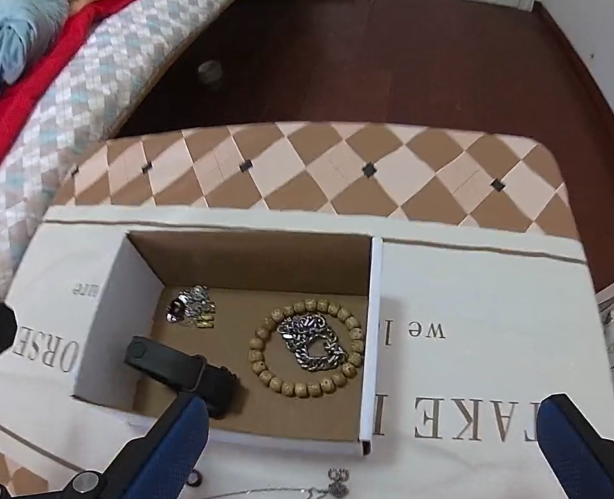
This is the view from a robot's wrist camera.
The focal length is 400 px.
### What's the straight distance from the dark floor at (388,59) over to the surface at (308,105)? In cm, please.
That's roughly 39.3 cm.

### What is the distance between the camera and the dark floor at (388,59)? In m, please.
It's 1.314 m away.

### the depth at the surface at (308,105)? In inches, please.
It's about 46.7 in away.

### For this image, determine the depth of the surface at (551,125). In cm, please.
104.7 cm from the camera.

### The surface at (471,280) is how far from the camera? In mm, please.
286 mm, roughly.

